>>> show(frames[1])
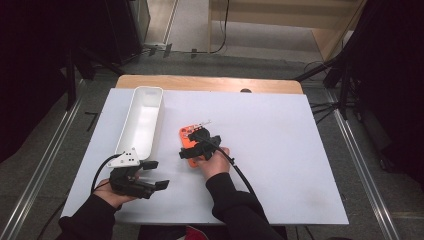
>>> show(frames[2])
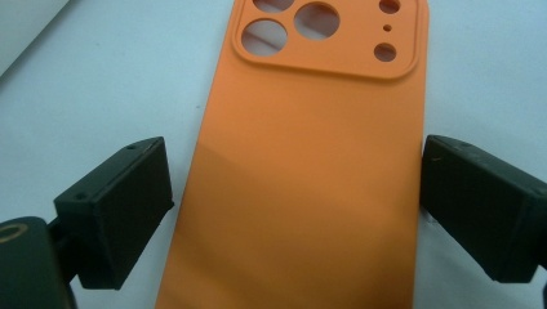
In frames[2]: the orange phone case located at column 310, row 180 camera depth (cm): 9.1
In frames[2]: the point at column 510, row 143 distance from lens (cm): 10.0
